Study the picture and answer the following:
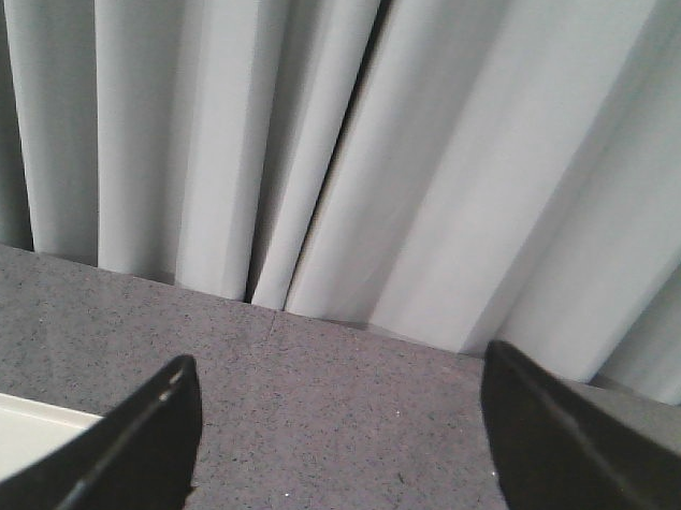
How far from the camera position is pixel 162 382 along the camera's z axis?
0.318 feet

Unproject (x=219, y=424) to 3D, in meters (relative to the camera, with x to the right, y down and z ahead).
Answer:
(-0.121, 0.169, 0.534)

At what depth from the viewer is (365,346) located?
0.67 metres

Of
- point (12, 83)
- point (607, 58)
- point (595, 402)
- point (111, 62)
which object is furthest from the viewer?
point (595, 402)

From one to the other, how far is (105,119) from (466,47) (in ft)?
1.22

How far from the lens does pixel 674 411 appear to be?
2.300 feet

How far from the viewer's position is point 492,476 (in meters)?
0.56

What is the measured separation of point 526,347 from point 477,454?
0.695ft

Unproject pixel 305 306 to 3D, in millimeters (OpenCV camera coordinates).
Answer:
(-45, 66, 677)

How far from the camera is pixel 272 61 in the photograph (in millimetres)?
506

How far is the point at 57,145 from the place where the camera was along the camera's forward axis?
60.6cm

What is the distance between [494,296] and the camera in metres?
0.64

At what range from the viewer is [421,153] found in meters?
0.58

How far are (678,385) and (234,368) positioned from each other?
0.57m

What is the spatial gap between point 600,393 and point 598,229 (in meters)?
0.23

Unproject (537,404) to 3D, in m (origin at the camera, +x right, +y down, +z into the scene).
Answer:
(0.032, 0.024, 0.087)

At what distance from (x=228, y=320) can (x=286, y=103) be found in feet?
0.89

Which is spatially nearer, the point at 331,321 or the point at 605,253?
the point at 605,253

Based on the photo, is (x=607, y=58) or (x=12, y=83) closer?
(x=607, y=58)

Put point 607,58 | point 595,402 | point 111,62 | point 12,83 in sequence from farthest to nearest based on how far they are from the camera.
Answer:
point 595,402 → point 12,83 → point 111,62 → point 607,58

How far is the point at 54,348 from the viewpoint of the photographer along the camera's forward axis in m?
0.56

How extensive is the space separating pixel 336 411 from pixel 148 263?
315 millimetres
